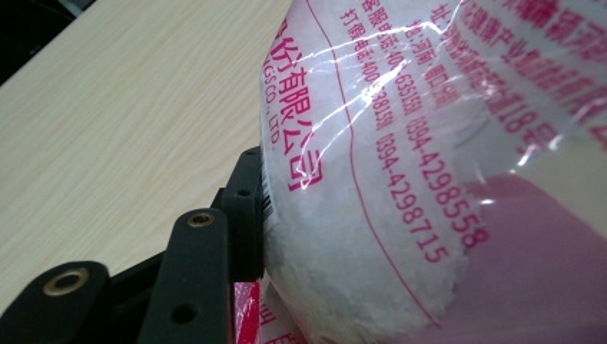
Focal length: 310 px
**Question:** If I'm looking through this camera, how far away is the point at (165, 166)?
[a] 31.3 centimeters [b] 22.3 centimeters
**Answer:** b

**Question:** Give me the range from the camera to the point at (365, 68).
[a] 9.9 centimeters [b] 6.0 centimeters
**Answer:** b

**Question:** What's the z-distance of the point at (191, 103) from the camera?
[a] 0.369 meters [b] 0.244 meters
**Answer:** b

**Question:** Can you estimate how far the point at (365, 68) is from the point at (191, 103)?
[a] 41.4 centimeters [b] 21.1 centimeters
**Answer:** b

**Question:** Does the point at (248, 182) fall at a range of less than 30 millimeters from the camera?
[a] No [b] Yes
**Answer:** a

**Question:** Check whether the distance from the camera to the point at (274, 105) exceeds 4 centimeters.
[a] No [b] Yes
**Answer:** b

